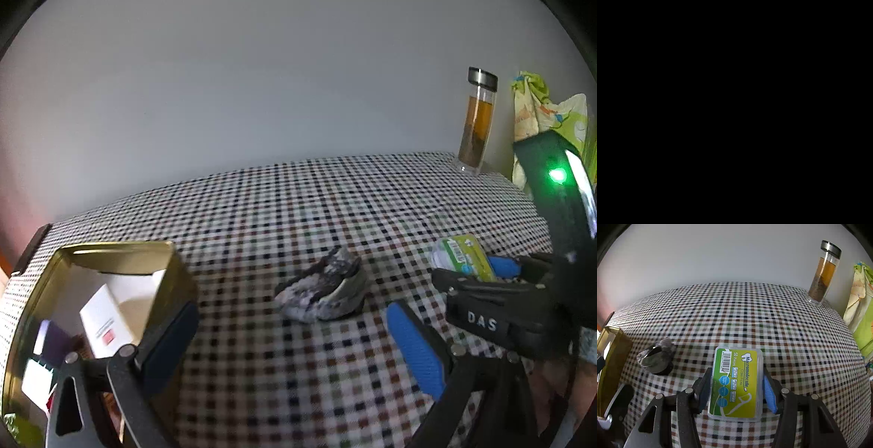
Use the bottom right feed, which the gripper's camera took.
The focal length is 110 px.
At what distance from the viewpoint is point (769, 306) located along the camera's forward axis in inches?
8.49

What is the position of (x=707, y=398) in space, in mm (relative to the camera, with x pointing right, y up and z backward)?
(-26, -51, -84)

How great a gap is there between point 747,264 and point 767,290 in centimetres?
10.1

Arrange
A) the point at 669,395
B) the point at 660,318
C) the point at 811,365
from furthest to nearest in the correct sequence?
the point at 660,318 → the point at 811,365 → the point at 669,395

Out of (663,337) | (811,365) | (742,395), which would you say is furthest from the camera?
(663,337)

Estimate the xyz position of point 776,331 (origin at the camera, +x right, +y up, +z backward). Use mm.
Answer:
(70, 19, -174)

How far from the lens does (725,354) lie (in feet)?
0.359

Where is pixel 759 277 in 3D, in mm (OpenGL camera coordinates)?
(75, 204, -283)

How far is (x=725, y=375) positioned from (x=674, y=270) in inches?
14.10

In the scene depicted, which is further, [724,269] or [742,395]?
[724,269]

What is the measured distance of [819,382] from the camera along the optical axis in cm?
11.8

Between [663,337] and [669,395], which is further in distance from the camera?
[663,337]

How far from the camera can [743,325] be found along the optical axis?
0.180m

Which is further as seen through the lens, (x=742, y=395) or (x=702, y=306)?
(x=702, y=306)

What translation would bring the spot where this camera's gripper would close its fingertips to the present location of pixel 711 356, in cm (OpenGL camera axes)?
(-3.6, 1.6, -1.5)

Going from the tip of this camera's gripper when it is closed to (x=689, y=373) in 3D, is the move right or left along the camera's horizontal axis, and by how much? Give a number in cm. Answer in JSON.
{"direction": "left", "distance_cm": 6.4}

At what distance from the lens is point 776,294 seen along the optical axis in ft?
0.832

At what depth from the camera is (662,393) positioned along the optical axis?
108 mm

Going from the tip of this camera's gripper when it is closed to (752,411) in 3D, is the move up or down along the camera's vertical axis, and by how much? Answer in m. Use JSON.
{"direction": "down", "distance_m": 0.024}

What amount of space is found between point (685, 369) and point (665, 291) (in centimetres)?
31.5

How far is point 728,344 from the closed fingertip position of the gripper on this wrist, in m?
0.046

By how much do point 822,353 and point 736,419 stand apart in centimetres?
18.2

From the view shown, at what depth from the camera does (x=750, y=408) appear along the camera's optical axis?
0.263 feet

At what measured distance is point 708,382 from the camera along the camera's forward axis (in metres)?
0.091

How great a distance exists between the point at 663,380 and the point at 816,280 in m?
0.414

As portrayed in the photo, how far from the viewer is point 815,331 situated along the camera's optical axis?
17.9cm

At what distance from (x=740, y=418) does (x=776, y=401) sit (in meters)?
0.036
